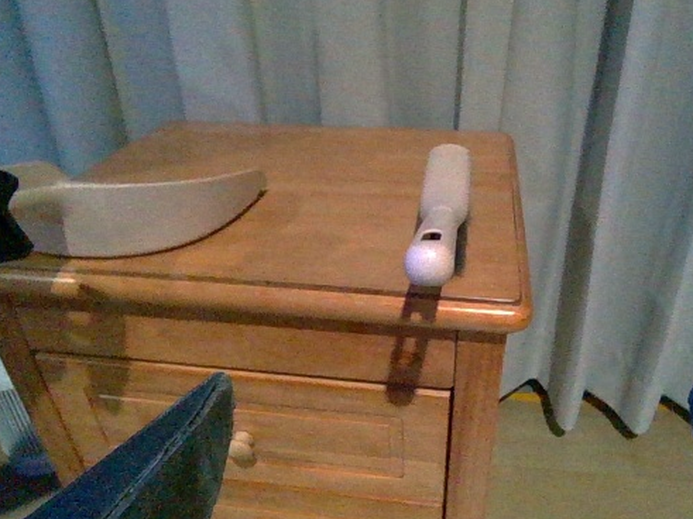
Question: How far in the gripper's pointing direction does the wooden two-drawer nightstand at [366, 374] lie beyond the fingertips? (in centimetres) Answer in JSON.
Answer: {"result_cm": 27.5}

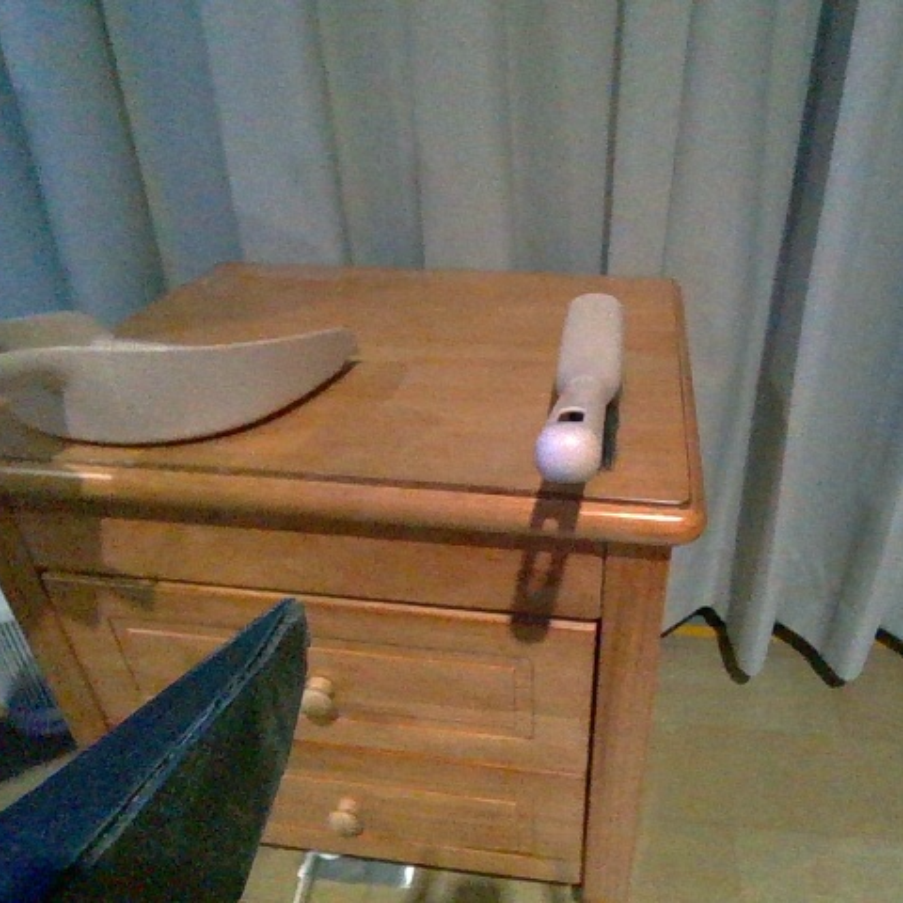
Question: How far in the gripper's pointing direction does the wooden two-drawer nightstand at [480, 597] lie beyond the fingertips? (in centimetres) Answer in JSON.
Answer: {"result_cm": 27.6}

